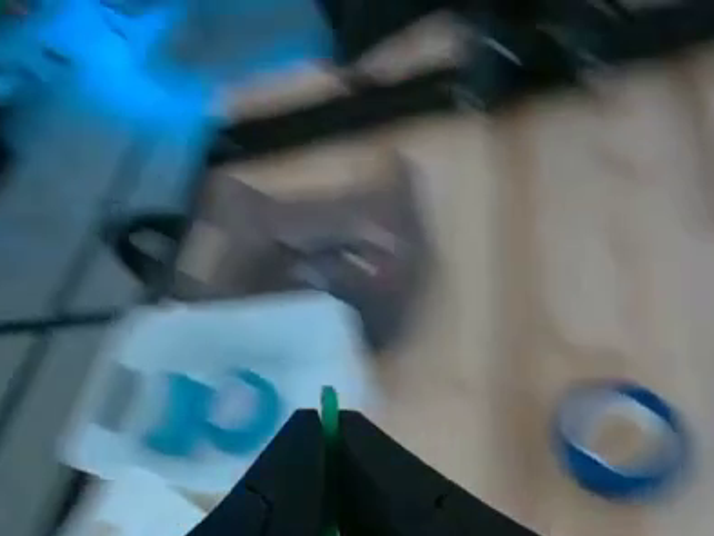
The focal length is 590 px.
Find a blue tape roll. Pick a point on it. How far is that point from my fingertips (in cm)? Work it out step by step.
Where the fingertips would meet: pixel (332, 436), depth ≈ 11.0 cm
Blue tape roll: pixel (620, 482), depth ≈ 31.1 cm
Forward = object depth - fingertip depth = 31.1 - 11.0 = 20.1 cm
Right of the fingertips ≈ 17.2 cm
Down from the fingertips ≈ 6.0 cm
Total distance = √(forward² + right² + down²) = √(20.1² + 17.2² + 6.0²) = 27.1 cm
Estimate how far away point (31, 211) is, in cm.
296.4
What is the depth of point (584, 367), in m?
0.38
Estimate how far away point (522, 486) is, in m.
0.35
